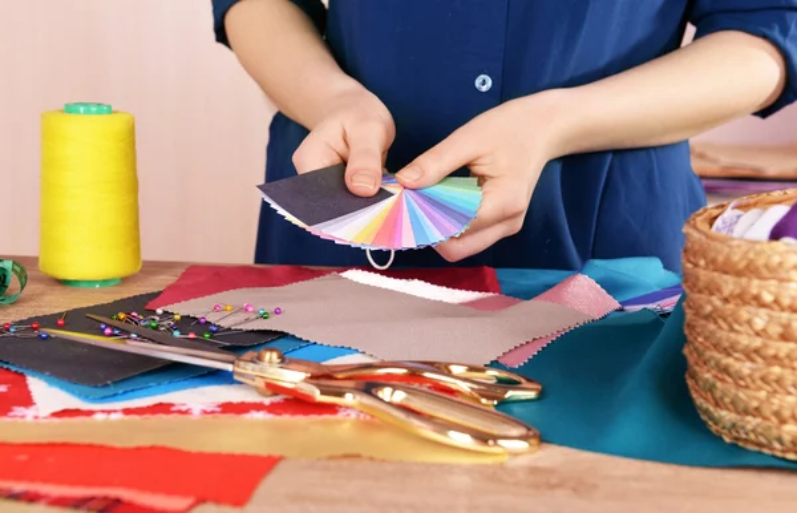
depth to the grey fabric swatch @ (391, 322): 78.1 cm
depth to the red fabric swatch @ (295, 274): 93.3 cm
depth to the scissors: 66.1 cm
